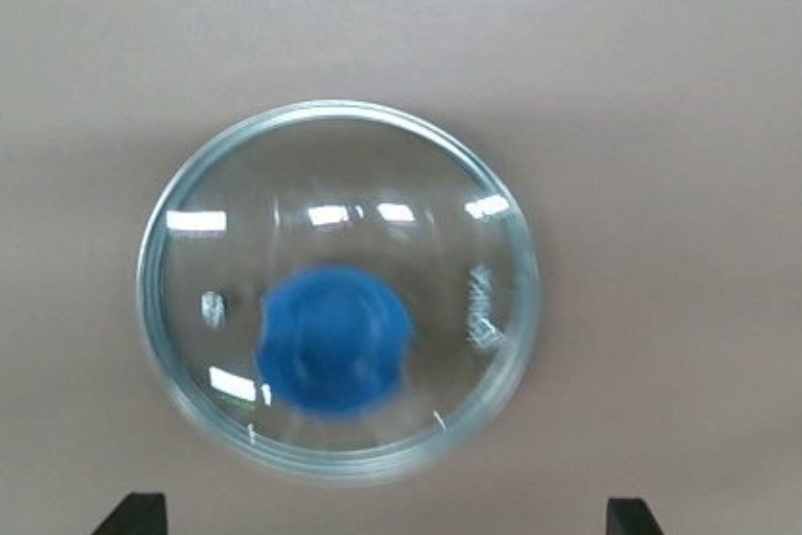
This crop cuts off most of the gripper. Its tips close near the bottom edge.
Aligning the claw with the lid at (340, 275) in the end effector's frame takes 2.7 centimeters left and 3.5 centimeters up.
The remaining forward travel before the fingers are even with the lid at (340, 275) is 12.2 centimeters.
